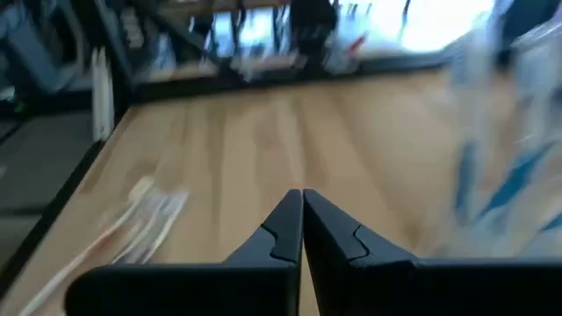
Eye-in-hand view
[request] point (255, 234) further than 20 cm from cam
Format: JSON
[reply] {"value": false}
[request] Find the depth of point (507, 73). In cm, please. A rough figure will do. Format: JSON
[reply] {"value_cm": 52}
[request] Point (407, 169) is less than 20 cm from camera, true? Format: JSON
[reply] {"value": false}
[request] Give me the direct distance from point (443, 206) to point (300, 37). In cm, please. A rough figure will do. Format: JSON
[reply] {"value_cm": 37}
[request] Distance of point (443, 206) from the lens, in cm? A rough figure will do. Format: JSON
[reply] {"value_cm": 30}
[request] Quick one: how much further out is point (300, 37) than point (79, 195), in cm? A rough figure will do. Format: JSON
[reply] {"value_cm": 16}
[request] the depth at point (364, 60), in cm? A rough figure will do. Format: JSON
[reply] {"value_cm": 57}
